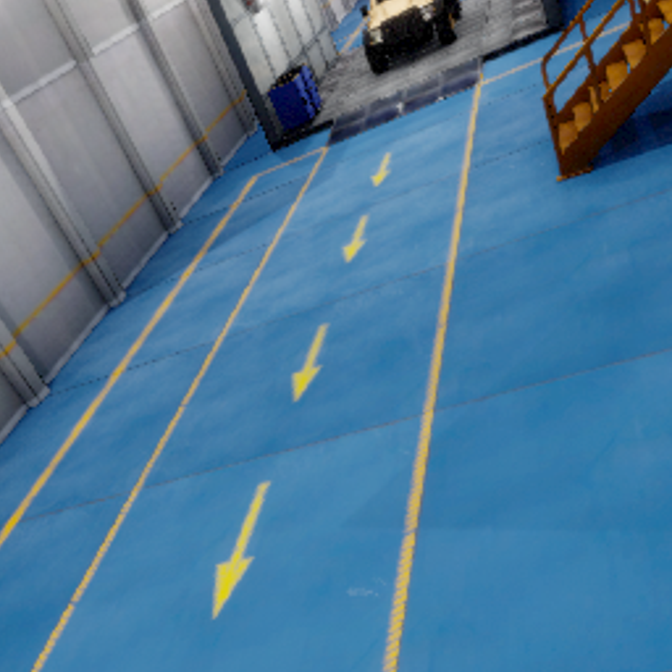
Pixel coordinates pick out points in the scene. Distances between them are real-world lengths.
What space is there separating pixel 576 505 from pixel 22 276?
12.2 meters

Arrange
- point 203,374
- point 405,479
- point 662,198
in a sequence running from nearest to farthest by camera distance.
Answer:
point 405,479, point 662,198, point 203,374

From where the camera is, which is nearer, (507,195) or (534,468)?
(534,468)

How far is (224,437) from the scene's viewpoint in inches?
422

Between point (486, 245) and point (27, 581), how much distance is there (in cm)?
777

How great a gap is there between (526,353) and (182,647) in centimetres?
489

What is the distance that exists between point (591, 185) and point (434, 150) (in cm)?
561

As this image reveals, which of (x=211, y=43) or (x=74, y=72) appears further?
(x=211, y=43)

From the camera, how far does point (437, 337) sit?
423 inches

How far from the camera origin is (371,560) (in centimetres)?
730

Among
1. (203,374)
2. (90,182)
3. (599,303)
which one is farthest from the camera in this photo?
(90,182)

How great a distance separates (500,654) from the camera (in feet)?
18.8

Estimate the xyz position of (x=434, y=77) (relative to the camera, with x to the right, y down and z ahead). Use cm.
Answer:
(249, -617, 2334)

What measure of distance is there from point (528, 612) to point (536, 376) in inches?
134

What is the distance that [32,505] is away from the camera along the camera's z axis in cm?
1130

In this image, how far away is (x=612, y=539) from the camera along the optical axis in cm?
636

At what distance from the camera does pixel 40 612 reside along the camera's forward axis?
28.8 feet

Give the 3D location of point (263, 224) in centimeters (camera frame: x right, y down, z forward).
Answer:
(-153, -215, 1887)

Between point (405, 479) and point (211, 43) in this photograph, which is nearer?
point (405, 479)

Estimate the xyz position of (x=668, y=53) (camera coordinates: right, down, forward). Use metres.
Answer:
(4.56, -3.66, 12.75)

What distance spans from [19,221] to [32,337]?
2.26m

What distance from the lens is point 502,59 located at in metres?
22.7

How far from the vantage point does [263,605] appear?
735cm
